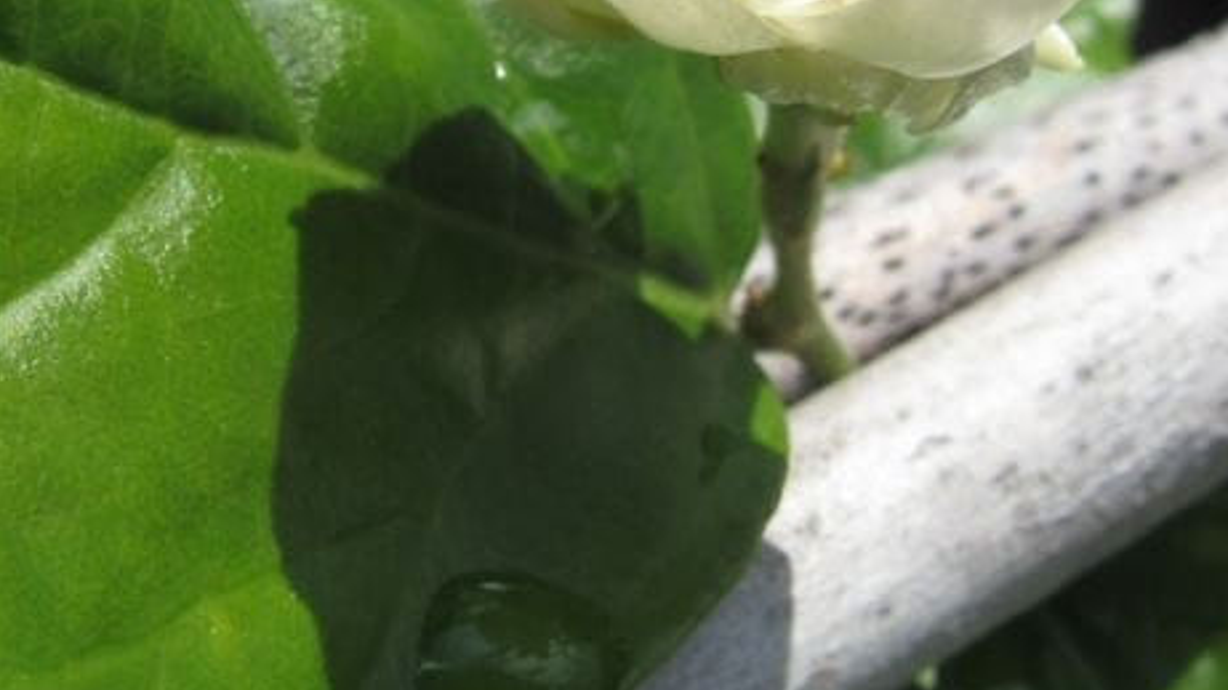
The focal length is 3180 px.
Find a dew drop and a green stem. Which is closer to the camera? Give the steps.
Dew drop: at (507, 675), depth ≈ 11.8 cm
Green stem: at (792, 238), depth ≈ 13.9 cm
Comparison: 11.8 < 13.9
Answer: dew drop
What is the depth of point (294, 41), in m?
0.124
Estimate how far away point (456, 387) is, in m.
0.123
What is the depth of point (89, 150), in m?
0.114
